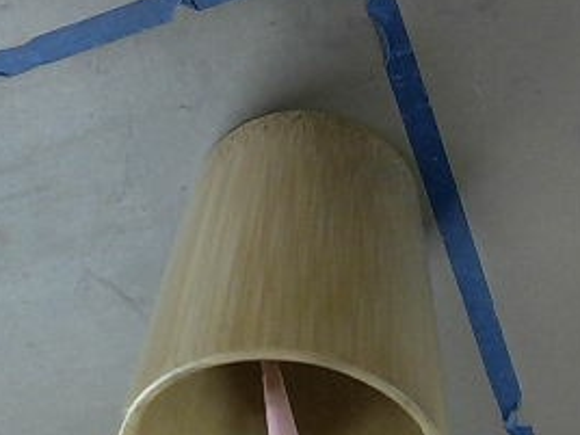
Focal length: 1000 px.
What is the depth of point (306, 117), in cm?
33.3
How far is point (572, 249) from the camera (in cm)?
35.3
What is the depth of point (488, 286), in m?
0.36
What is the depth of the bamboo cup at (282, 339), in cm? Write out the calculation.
Actual size: about 8.0 cm
Opposite edges: (142, 355), (433, 323)
Apparent size = sqrt((433 - 142)^2 + (355 - 323)^2) = 293 px
Depth = focal length * actual size / apparent size = 1000 * 8.0 / 293 = 27.3 cm
